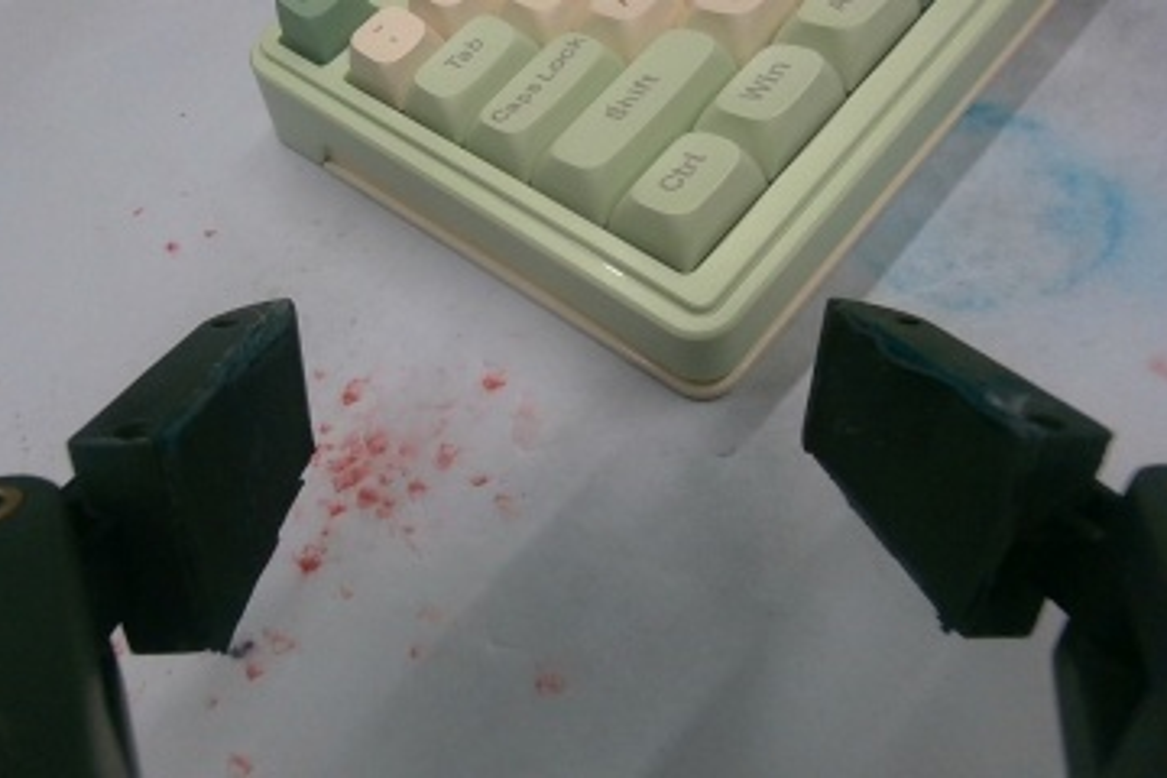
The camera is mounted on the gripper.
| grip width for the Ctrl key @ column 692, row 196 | 0.9 in |
